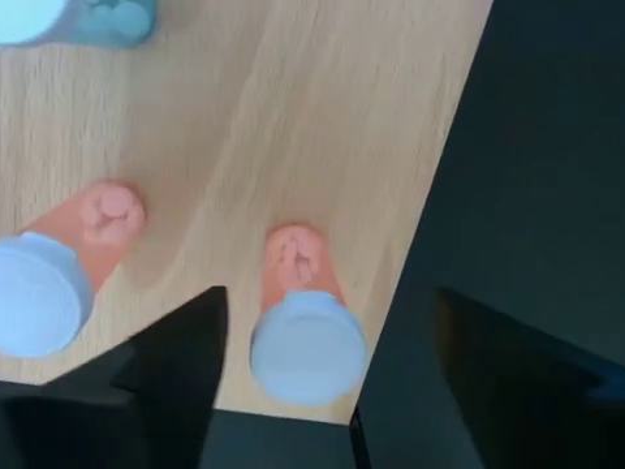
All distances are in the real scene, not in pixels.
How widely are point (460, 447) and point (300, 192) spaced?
0.196 m

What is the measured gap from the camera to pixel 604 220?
0.670 feet

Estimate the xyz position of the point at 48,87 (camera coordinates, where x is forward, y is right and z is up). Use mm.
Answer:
(120, -78, 43)

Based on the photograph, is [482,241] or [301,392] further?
[482,241]

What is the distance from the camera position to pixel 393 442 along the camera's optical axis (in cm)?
23.9

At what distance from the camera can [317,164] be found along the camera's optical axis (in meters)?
0.136

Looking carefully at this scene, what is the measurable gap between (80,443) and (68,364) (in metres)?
0.130

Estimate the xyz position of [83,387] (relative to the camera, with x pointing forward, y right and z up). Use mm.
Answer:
(58, -33, -22)

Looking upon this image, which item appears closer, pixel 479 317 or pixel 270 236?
pixel 479 317

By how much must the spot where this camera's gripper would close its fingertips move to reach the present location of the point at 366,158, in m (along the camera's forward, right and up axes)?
(0.027, 0.013, 0.045)

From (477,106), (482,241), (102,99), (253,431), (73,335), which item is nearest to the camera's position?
(73,335)

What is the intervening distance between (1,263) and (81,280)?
1.4cm

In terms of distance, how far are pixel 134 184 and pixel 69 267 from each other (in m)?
0.055

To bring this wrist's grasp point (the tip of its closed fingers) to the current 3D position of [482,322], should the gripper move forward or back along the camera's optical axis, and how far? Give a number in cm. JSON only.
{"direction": "back", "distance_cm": 2.4}

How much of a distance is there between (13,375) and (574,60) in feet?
0.832

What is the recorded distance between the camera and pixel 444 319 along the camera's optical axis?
0.325ft

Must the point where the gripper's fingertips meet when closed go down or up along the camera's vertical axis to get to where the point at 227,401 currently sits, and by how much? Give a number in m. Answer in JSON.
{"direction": "down", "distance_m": 0.046}

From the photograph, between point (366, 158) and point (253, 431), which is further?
point (253, 431)

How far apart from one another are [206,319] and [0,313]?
0.132 ft

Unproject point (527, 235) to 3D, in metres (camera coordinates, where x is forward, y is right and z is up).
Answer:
(0.202, 0.101, 0.000)

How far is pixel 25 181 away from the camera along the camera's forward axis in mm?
128

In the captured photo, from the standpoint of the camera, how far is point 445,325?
98 millimetres

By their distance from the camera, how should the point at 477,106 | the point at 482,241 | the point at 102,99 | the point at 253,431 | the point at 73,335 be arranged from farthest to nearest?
the point at 253,431 → the point at 482,241 → the point at 477,106 → the point at 102,99 → the point at 73,335

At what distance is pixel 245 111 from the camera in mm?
128

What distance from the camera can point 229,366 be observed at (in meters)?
0.157

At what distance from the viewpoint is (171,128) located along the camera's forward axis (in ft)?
0.418

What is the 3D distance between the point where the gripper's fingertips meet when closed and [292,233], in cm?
3.7
